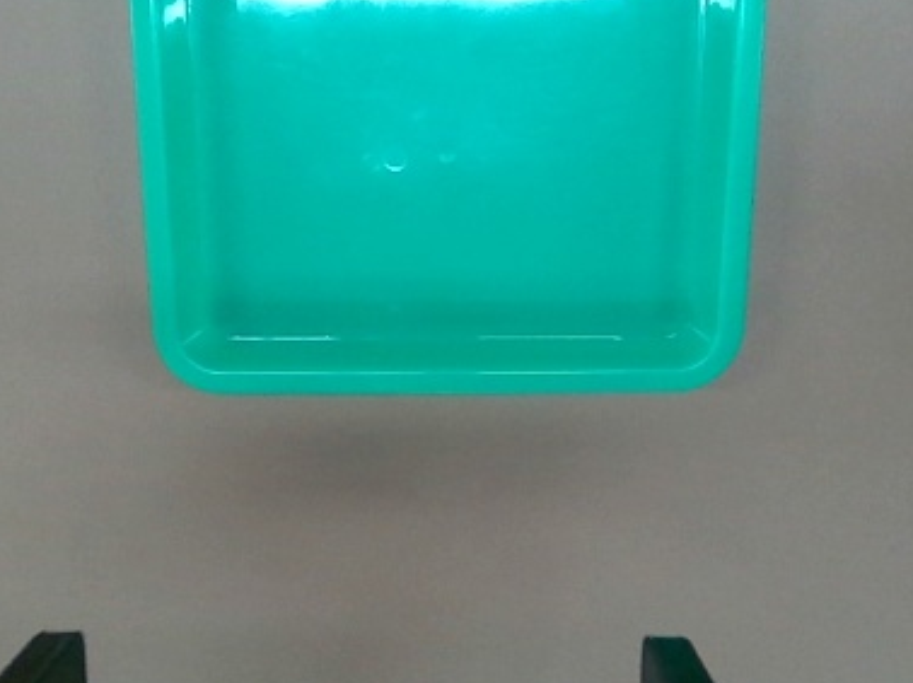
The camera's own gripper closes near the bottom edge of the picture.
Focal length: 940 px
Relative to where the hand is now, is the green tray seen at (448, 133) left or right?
From what I can see, right.
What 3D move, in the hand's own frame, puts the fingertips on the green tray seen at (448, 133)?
Shift 2.2 cm right, 12.5 cm up and 37.8 cm forward.
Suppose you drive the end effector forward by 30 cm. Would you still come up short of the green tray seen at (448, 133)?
yes
